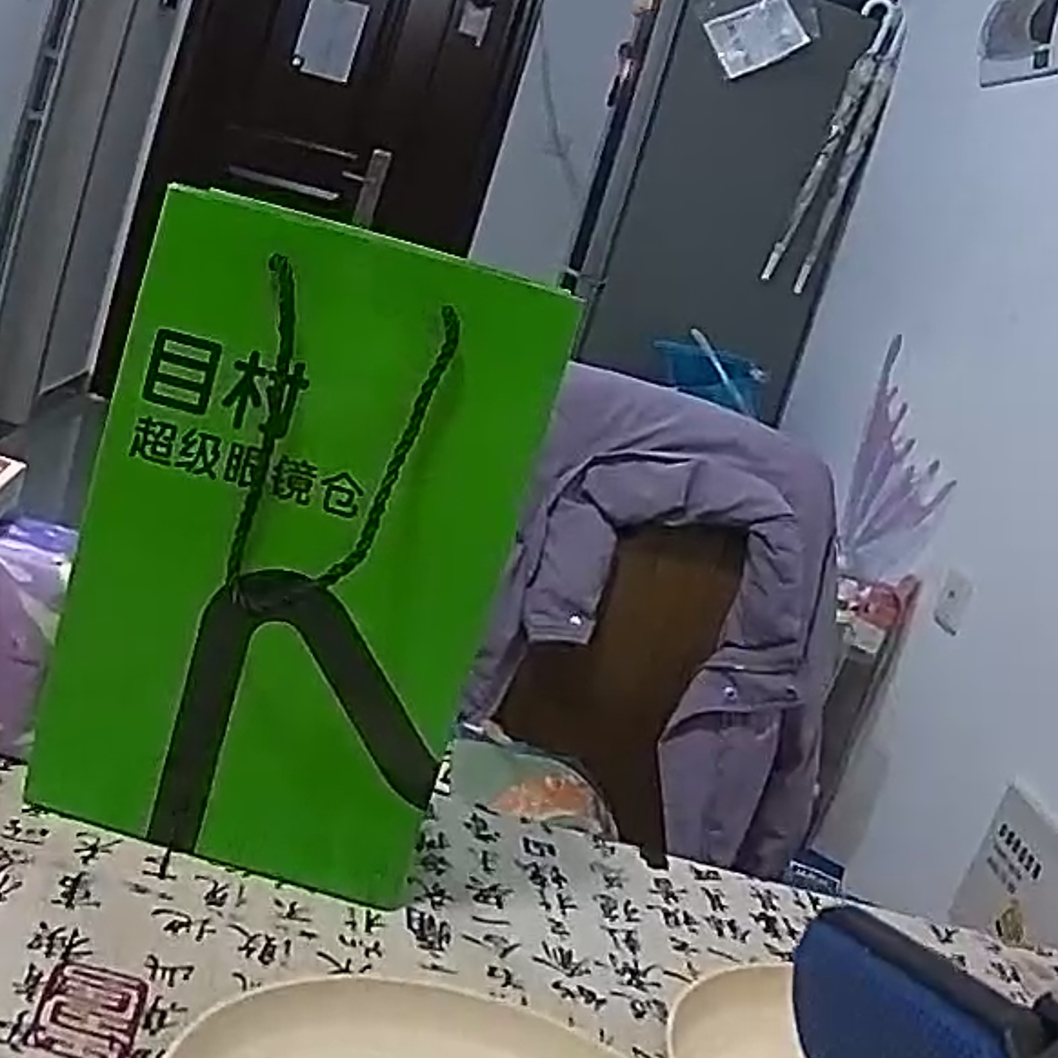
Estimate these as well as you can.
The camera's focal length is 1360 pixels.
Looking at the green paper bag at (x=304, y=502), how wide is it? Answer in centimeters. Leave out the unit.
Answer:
17.3
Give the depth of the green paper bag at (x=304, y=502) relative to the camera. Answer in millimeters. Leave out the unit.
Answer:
556
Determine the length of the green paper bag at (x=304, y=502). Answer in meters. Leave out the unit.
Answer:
0.276
